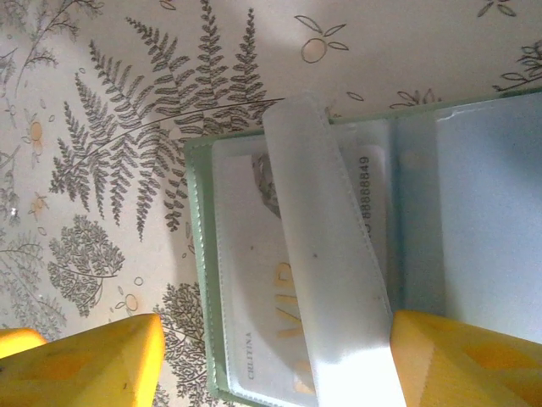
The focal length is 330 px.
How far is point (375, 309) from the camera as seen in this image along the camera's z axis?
9.5cm

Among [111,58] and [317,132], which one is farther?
[111,58]

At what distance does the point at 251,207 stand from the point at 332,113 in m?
0.04

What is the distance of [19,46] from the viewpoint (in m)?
0.20

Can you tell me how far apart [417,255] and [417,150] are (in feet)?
0.10

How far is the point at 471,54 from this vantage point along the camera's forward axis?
8.7 cm

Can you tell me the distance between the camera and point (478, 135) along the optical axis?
83mm

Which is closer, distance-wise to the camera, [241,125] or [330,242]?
[330,242]

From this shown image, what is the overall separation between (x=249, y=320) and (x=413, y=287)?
0.188 ft

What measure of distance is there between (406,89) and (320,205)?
0.138 ft

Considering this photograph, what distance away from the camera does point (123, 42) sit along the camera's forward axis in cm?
15.3

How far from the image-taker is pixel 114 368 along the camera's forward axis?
0.07 m

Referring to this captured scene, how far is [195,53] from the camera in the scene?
0.13 metres

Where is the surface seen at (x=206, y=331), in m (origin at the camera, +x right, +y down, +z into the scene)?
(-0.028, 0.053, 0.136)

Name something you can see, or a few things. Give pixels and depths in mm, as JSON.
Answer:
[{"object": "gold-lettered card", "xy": [255, 340], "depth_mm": 118}]

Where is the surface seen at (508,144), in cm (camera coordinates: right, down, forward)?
(5.8, -1.5, 8.1)

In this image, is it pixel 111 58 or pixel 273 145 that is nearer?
pixel 273 145

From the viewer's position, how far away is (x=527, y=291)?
80 millimetres
